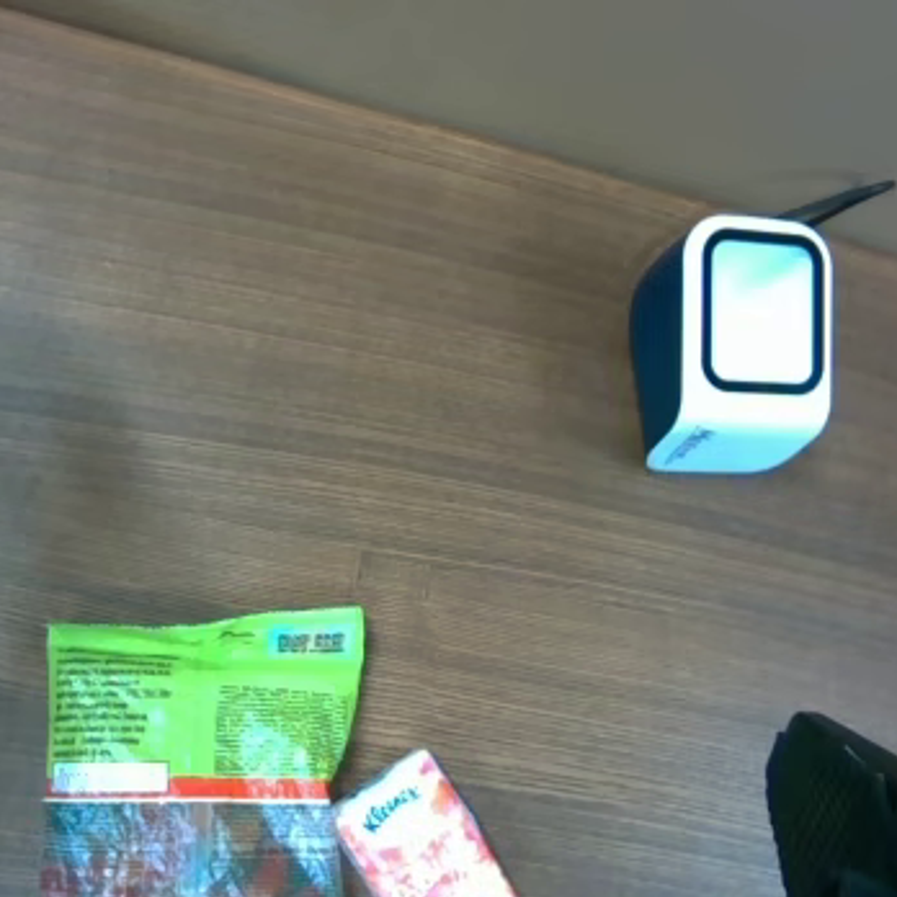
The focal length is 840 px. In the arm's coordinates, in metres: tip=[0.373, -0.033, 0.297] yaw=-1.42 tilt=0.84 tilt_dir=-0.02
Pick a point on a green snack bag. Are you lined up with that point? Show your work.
Green snack bag: pixel (204, 710)
Going straight down, the gripper lands at: (225, 781)
Gap right in the picture ~ -0.011 m
Gap up in the picture ~ 0.029 m
Picture right, in the arm's axes = (cos(yaw), sin(yaw)) = (cos(-1.42), sin(-1.42)) = (0.150, -0.989)
Picture up, in the arm's axes = (-sin(yaw), cos(yaw)) = (0.989, 0.150)
Move = gap right * picture right + gap up * picture up = -0.011 * (0.150, -0.989) + 0.029 * (0.989, 0.150) = (0.027, 0.015) m
New position = tip + move = (0.373, -0.033) + (0.027, 0.015) = (0.400, -0.018) m
Distance to move = sqrt(0.027**2 + 0.015**2) = 0.031 m
Lined up (within 0.02 m)? 0.031 >= 0.02, so no
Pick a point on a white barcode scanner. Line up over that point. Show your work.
White barcode scanner: pixel (730, 305)
Going straight down, the gripper lands at: (225, 781)
Gap right in the picture ~ 0.240 m
Gap up in the picture ~ 0.231 m
Picture right, in the arm's axes = (cos(yaw), sin(yaw)) = (cos(-1.42), sin(-1.42)) = (0.150, -0.989)
Picture up, in the arm's axes = (-sin(yaw), cos(yaw)) = (0.989, 0.150)
Move = gap right * picture right + gap up * picture up = 0.240 * (0.150, -0.989) + 0.231 * (0.989, 0.150) = (0.264, -0.203) m
New position = tip + move = (0.373, -0.033) + (0.264, -0.203) = (0.637, -0.236) m
Distance to move = sqrt(0.264**2 + (-0.203)**2) = 0.333 m
Lined up to begin with (within 0.02 m)? 0.333 >= 0.02, so no
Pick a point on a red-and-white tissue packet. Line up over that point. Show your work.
Red-and-white tissue packet: pixel (411, 836)
Going straight down, the gripper lands at: (225, 781)
Gap right in the picture ~ 0.080 m
Gap up in the picture ~ -0.021 m
Picture right, in the arm's axes = (cos(yaw), sin(yaw)) = (cos(-1.42), sin(-1.42)) = (0.150, -0.989)
Picture up, in the arm's axes = (-sin(yaw), cos(yaw)) = (0.989, 0.150)
Move = gap right * picture right + gap up * picture up = 0.080 * (0.150, -0.989) + (-0.021) * (0.989, 0.150) = (-0.009, -0.082) m
New position = tip + move = (0.373, -0.033) + (-0.009, -0.082) = (0.364, -0.115) m
Distance to move = sqrt((-0.009)**2 + (-0.082)**2) = 0.082 m
Lined up to begin with (within 0.02 m)? 0.082 >= 0.02, so no
